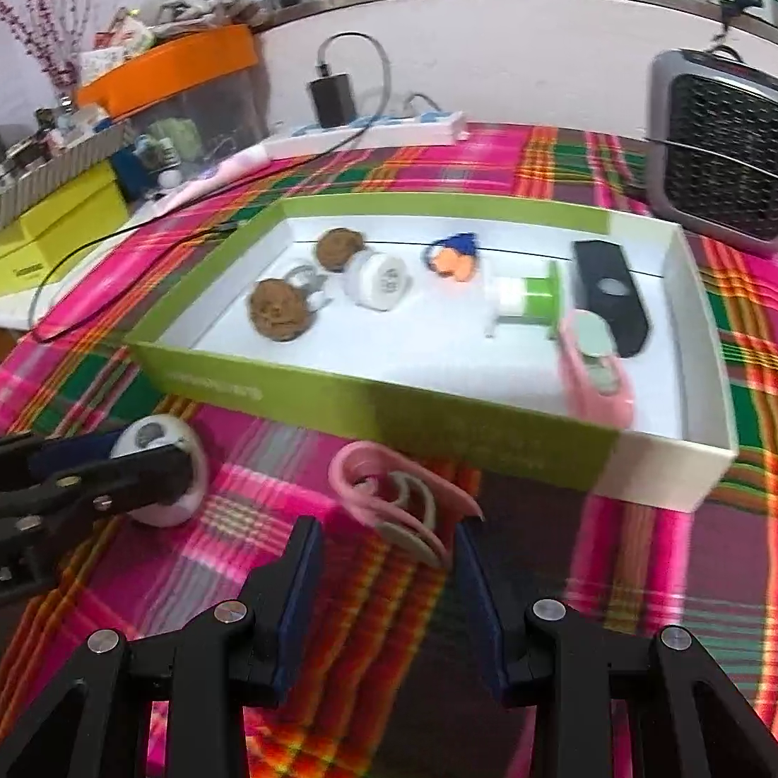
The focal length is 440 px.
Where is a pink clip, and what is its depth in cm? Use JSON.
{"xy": [353, 473], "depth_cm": 13.6}
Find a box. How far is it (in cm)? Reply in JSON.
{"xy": [405, 396], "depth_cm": 12.5}
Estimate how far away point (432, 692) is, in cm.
10.2
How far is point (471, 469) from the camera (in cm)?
14.3
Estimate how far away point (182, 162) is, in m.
0.49
